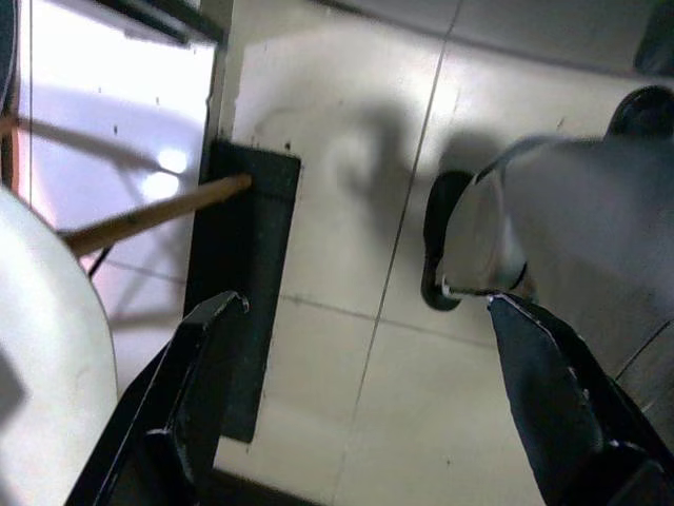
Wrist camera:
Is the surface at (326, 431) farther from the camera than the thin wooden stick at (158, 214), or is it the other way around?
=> The surface at (326, 431) is the more distant one.
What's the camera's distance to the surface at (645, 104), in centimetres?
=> The camera is 50.9 cm from the surface at (645, 104).
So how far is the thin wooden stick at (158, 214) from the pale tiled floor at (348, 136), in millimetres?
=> Estimated: 273 mm.
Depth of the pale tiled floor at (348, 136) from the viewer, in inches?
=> I'd estimate 23.1 in.
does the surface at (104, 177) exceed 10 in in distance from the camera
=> Yep.
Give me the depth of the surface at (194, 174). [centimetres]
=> 59.5 cm.
